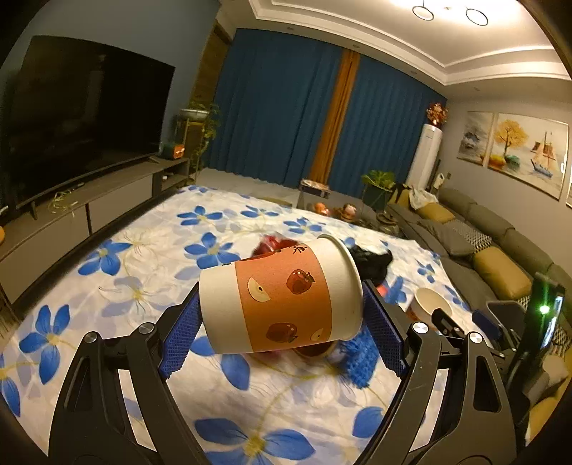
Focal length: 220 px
For the log: distance between the table @ (143,286) and the cup @ (282,299)? Answer in a sentence.
Answer:
Between the table @ (143,286) and the cup @ (282,299), the distance is 0.23 m.
Work out how far the point at (203,176) is from the point at (196,64). Answer in a sentence.
Answer:
A string stretched from the point at (203,176) to the point at (196,64) would measure 1.52 m.
depth of the point at (248,52) relative to the point at (425,220), how much more
Answer in a sentence.
Answer:
The depth offset of the point at (248,52) relative to the point at (425,220) is 0.53 m.
Need depth of the table @ (143,286) from the camera. Answer in a sentence.
Answer:
The camera is separated from the table @ (143,286) by 0.24 m.
depth from camera for the point at (140,293)
Answer in a sentence.
Answer:
From the look of it, the point at (140,293) is 0.22 m from the camera.
How much distance separates the camera from the cup @ (282,299)? Answer in a sentence.
Answer:
The distance from the camera to the cup @ (282,299) is 0.10 m.
